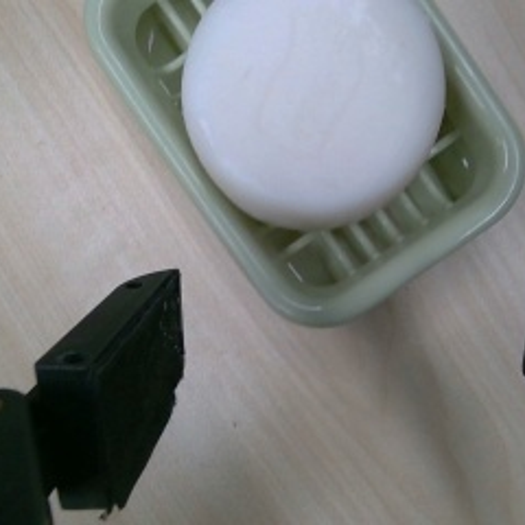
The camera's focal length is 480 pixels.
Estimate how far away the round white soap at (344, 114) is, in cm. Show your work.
Actual span ≈ 6.3 cm
Edges: (184, 114), (440, 114)
Apparent span = 440 - 184 = 256 px
Depth = focal length · actual span / apparent span = 480 · 6.3 / 256 = 11.8 cm
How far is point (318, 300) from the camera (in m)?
0.135
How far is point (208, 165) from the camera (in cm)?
11.9
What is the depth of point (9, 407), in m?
0.063
